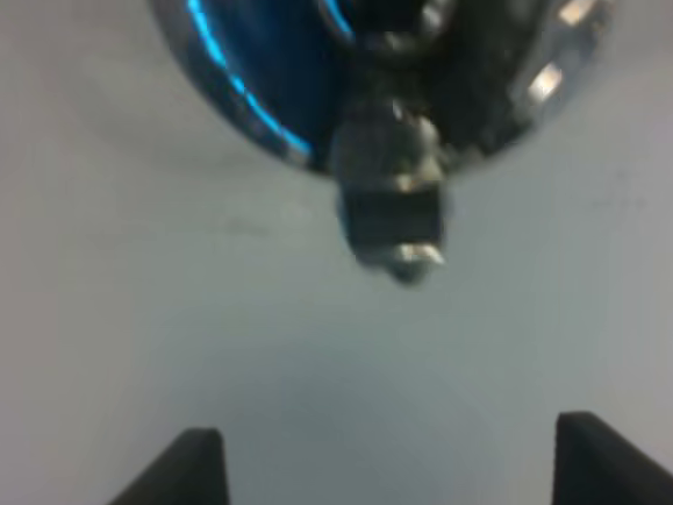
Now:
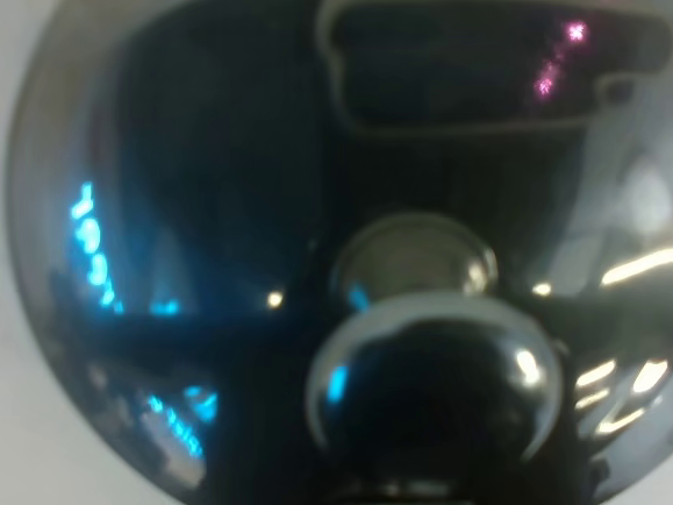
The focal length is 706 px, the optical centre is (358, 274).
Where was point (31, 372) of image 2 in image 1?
[138, 177]
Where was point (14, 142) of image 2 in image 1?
out of view
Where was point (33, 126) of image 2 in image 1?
out of view
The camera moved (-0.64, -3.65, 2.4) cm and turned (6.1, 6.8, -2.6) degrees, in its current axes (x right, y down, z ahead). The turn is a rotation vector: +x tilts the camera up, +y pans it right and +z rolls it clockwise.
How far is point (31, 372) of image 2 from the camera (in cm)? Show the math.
In image 1: (138, 177)
Lens distortion: small
Corrected for the turn = (138, 177) rotated by (-6.1, -6.8, 2.6) degrees = (48, 238)
Parallax in y = 238 − 372 = -134 px
Pixels from centre = 238 − 274 = -36 px
Depth = (focal length × move down − pixels from centre × move ahead) ÷ parallax = (706 × (-3.65) − (-36) × 2.4) ÷ (-134) = (-2576.9 − (-86.4)) ÷ (-134) = -2490.5 ÷ (-134) = 18.6 cm
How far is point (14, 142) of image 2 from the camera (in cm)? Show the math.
In image 1: out of view, so can't triangulate
Estimated depth ≈ 17.2 cm
